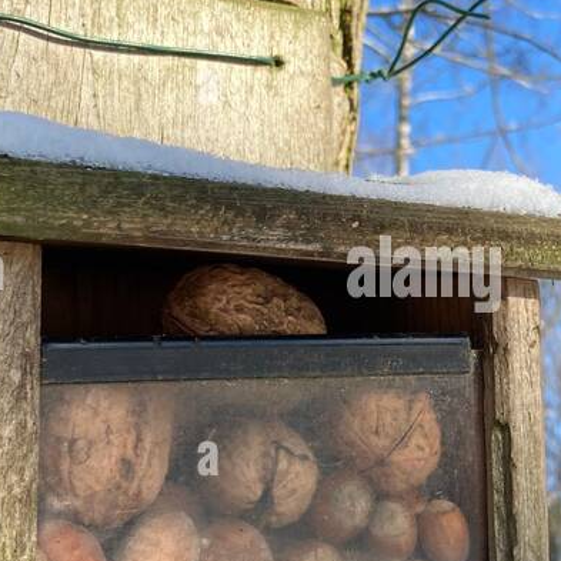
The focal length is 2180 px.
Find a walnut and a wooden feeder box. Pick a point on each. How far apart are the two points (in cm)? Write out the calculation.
Walnut: at (240, 304), depth ≈ 56.5 cm
Wooden feeder box: at (197, 530), depth ≈ 52.8 cm
Gap across the image ≈ 5.6 cm
Depth gap = 56.5 - 52.8 = 3.7 cm
Total distance = sqrt(gap across the image^2 + depth gap^2) = sqrt(5.6^2 + 3.7^2) = 6.7 cm
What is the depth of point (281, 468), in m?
0.542
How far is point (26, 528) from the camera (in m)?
0.505
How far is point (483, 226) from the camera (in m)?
0.559
